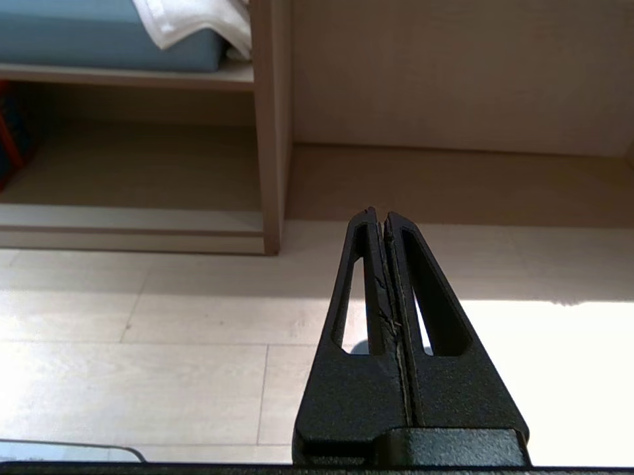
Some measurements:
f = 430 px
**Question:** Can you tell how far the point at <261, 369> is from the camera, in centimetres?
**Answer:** Maybe 81.6 centimetres.

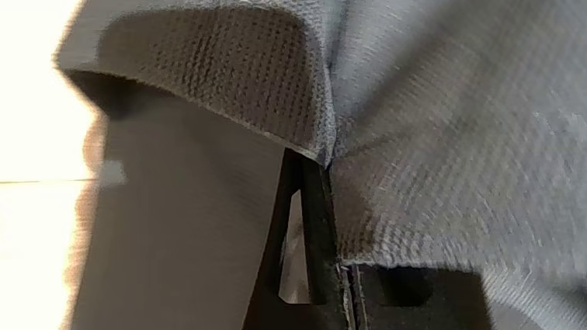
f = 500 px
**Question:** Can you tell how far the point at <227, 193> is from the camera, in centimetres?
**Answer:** Maybe 24.9 centimetres.

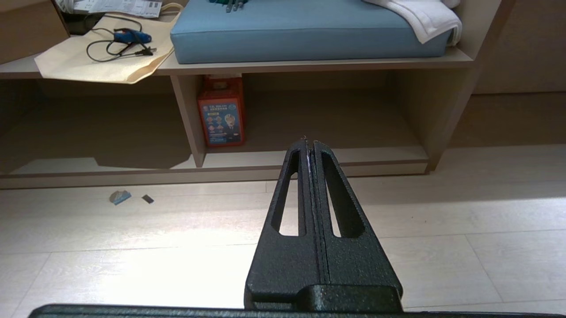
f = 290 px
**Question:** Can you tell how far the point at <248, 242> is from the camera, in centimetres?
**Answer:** Maybe 83.9 centimetres.

